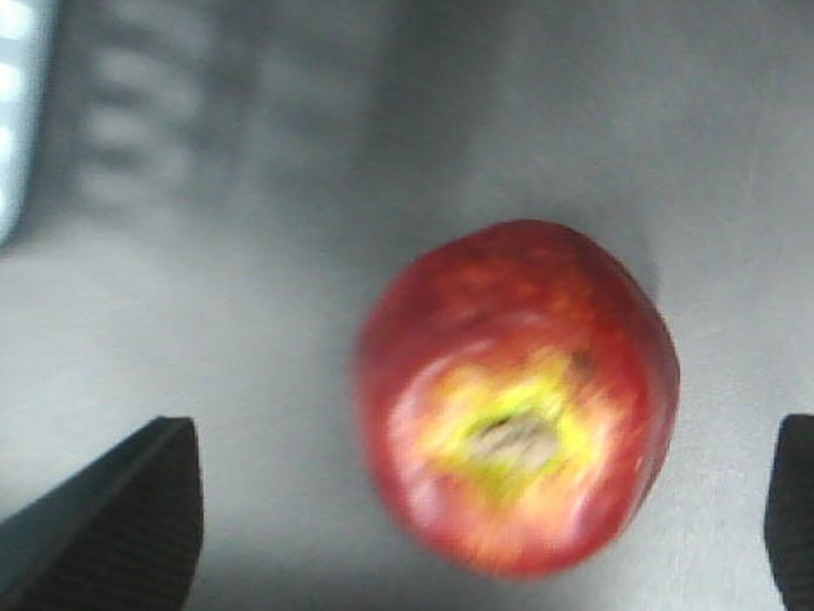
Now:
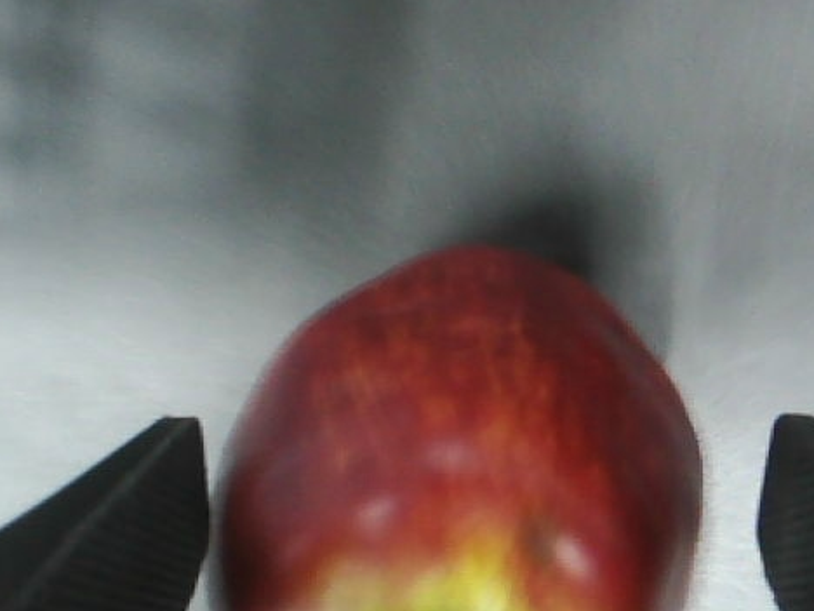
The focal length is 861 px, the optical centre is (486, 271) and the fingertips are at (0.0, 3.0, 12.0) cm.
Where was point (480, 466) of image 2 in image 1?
[549, 324]
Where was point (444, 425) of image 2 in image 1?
[526, 301]
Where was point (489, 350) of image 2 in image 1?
[553, 266]
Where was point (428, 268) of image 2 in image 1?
[507, 227]
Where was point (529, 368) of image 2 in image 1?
[578, 278]
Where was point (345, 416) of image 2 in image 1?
[462, 295]
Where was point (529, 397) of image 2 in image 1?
[576, 290]
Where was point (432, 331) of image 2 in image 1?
[515, 255]
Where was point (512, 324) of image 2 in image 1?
[567, 255]
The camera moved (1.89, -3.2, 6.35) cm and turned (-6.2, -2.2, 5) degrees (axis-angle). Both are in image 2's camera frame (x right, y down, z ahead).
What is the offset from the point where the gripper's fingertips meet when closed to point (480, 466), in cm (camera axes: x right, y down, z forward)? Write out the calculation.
In image 1: (549, 324)
Lens distortion: small
Without the rotation = (549, 324) rotated by (6.2, 2.2, -5) degrees = (583, 224)
Disparity in y = 224 - 466 = -242 px
Pixels from centre = 224 - 271 = -47 px
Depth = (focal length * move down - pixels from centre * move ahead) / disparity = (861 * (-3.2) - (-47) * 6.35) / (-242) = (-2755.2 - (-298.45)) / (-242) = -2456.75 / (-242) = 10.2 cm
Right of the camera = (x - centre x) * depth / focal length = (480 - 486) * 10.2 / 861 = -0.1 cm
Down from the camera = (y - centre y) * depth / focal length = (466 - 271) * 10.2 / 861 = 2.3 cm
From the fingertips = (right, down, depth) - fingertips = (-0.1, 2.3, 10.2) - (0.0, 3.0, 12.0) = (-0.1, -0.7, -1.8) cm
Between the fingers? maybe
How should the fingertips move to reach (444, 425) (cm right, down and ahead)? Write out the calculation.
In image 1: (526, 301)
Lens distortion: small
Without the rotation = (526, 301) rotated by (6.2, 2.2, -5) degrees = (558, 203)
Disparity in y = 203 - 425 = -222 px
Pixels from centre = 203 - 271 = -68 px
Depth = (focal length * move down - pixels from centre * move ahead) / disparity = (861 * (-3.2) - (-68) * 6.35) / (-222) = (-2755.2 - (-431.8)) / (-222) = -2323.4 / (-222) = 10.5 cm
Right of the camera = (x - centre x) * depth / focal length = (444 - 486) * 10.5 / 861 = -0.5 cm
Down from the camera = (y - centre y) * depth / focal length = (425 - 271) * 10.5 / 861 = 1.9 cm
From the fingertips = (right, down, depth) - fingertips = (-0.5, 1.9, 10.5) - (0.0, 3.0, 12.0) = (-0.5, -1.1, -1.5) cm
Between the fingers? maybe
